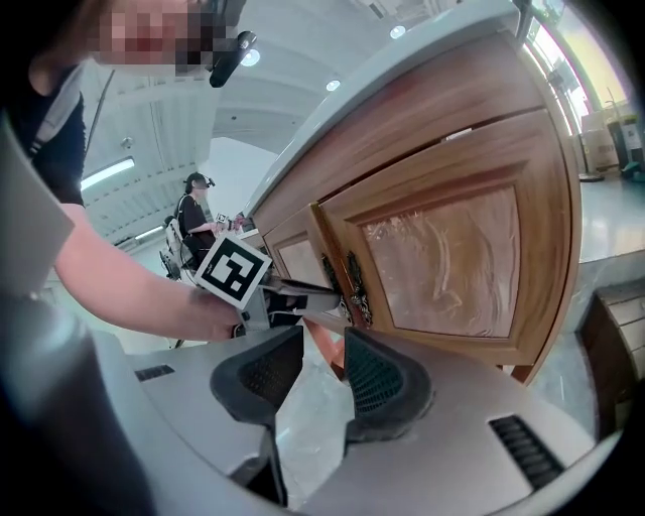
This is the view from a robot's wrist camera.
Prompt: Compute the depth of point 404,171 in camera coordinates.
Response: Approximately 5.1 inches.

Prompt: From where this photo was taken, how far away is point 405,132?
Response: Approximately 4.4 inches.

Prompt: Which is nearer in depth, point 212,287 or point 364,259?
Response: Point 212,287.

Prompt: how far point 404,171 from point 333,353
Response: Approximately 26.2 inches.

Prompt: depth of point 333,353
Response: Approximately 22.2 inches.

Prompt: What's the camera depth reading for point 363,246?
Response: Approximately 8.1 inches.

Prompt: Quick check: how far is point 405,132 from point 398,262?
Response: Approximately 5.8 inches.

